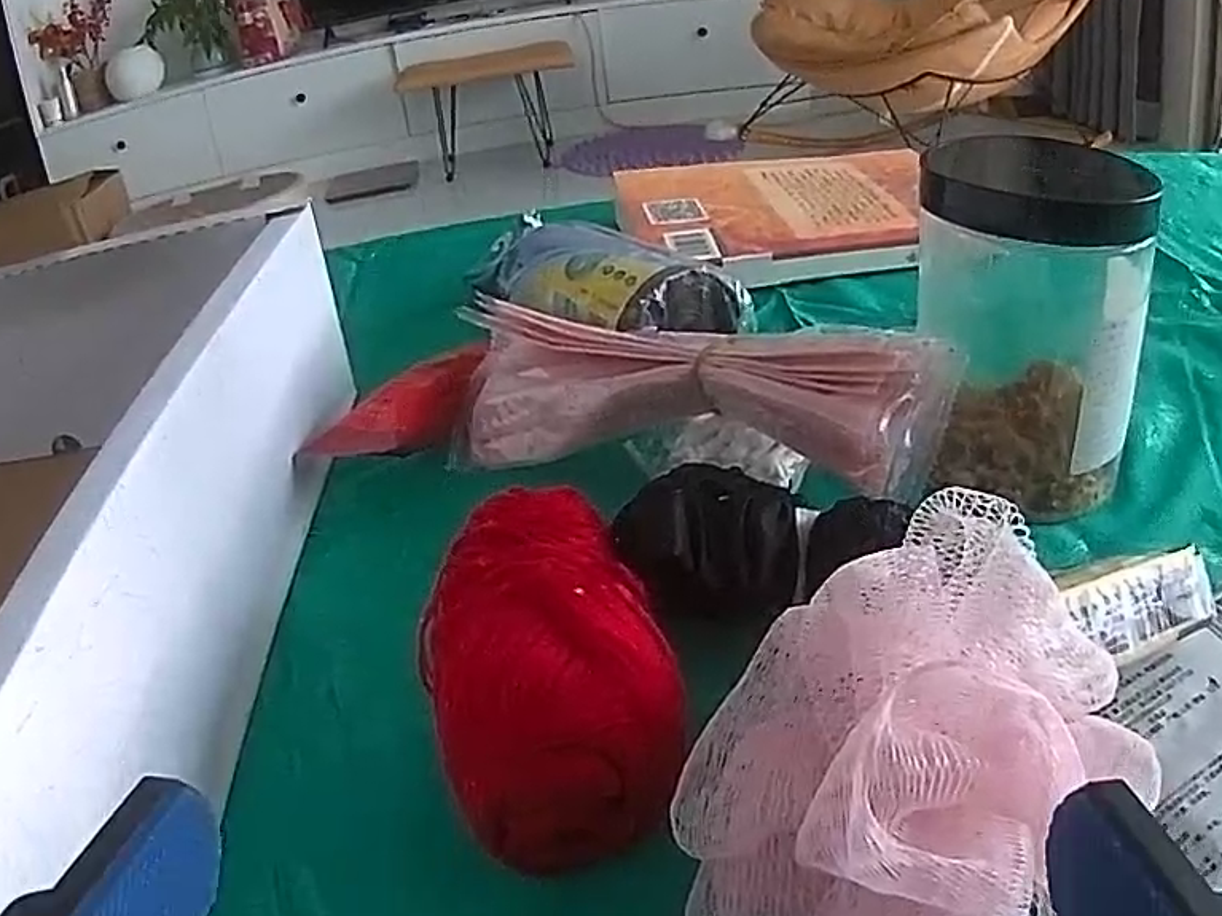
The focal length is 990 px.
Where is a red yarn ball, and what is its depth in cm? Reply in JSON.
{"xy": [547, 663], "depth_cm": 23.1}
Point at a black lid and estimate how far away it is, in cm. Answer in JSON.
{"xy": [1033, 188], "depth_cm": 27.8}
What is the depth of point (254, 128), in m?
2.657
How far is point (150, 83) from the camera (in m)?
2.611
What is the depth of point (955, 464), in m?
0.345
